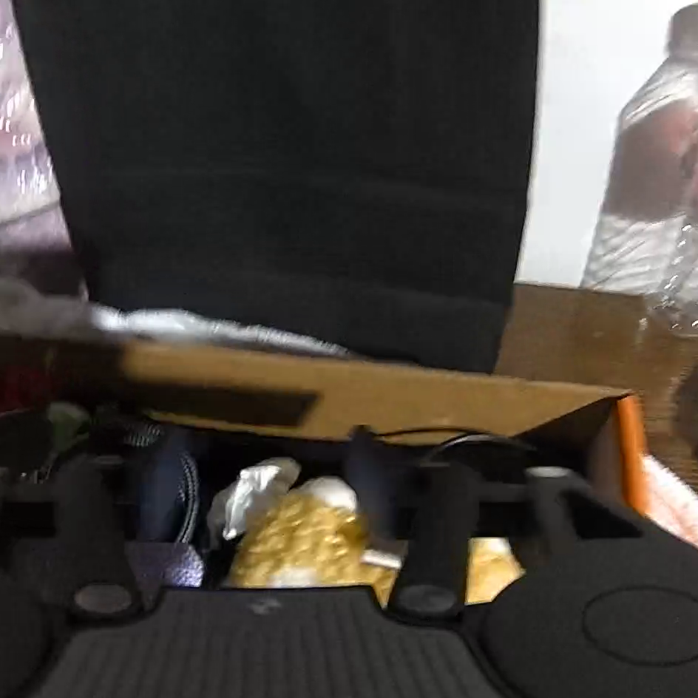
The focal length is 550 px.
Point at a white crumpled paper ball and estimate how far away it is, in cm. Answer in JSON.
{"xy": [256, 495], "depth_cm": 18.3}
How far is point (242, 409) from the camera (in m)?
0.23
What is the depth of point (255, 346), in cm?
31.2
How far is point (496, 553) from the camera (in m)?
0.13
